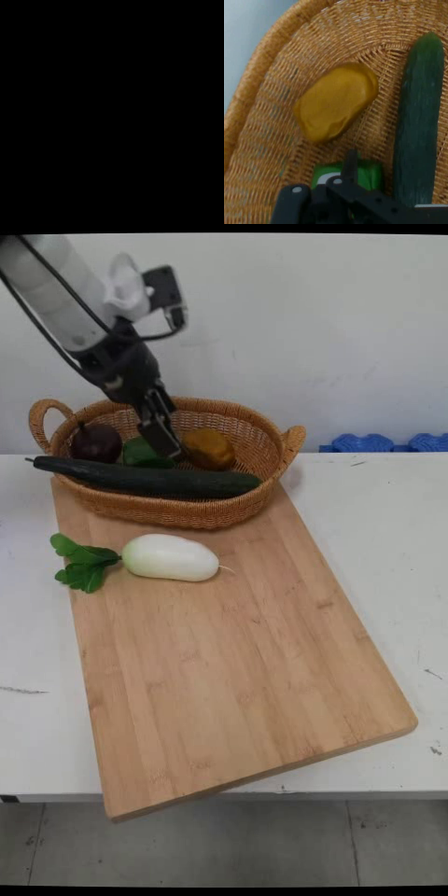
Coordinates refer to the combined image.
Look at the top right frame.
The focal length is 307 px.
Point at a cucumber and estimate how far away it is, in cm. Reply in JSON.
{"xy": [416, 122], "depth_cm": 27.9}
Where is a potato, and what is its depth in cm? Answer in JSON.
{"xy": [336, 101], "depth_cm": 28.9}
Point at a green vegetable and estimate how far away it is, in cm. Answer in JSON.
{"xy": [363, 175], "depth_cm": 26.7}
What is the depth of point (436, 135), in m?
0.28
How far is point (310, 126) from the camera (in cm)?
29.2
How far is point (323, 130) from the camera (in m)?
0.29
